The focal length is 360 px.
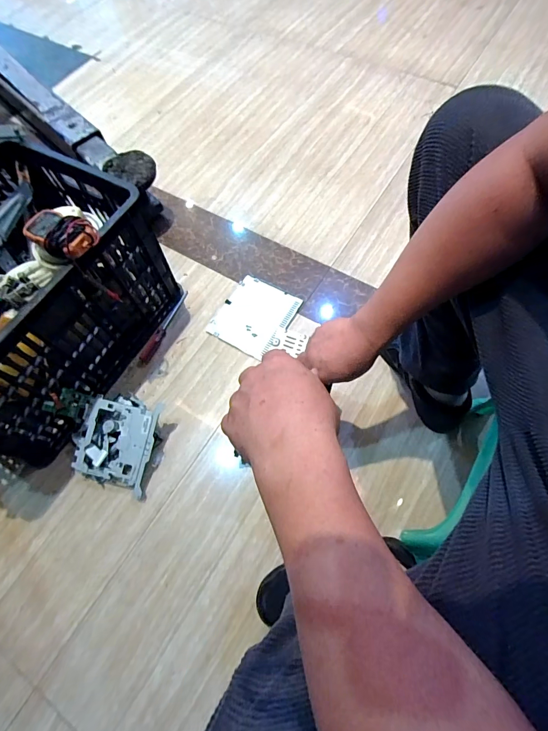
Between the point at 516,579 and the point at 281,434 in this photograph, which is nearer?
the point at 281,434

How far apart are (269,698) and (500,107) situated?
1.821 ft

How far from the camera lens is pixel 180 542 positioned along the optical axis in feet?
2.12

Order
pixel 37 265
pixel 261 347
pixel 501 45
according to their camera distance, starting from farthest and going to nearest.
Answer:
pixel 501 45, pixel 261 347, pixel 37 265

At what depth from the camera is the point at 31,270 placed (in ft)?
2.00

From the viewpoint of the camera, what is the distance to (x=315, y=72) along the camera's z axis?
121.6 centimetres

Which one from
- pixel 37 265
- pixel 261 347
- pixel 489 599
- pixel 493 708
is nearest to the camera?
pixel 493 708

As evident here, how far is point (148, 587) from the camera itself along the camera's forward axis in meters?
0.62

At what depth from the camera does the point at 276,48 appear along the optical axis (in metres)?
1.29

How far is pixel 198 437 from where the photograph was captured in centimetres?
72.4

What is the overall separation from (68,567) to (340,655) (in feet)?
2.20

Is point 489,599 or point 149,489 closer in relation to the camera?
point 489,599

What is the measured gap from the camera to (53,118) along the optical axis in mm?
982

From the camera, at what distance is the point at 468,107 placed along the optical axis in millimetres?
387

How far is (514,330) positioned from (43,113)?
1268mm

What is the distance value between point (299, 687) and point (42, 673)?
2.070 ft

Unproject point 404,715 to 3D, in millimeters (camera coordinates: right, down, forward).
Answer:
(54, 145, 148)

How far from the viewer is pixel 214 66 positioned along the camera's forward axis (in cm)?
125.8

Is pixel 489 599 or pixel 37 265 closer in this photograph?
pixel 489 599

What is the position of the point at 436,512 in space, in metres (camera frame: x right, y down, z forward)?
(0.289, 0.260, 0.632)

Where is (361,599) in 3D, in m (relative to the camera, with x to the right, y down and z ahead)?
(0.042, 0.113, 0.172)

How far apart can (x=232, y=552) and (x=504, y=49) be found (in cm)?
178.3

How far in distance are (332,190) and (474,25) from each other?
1.01 m
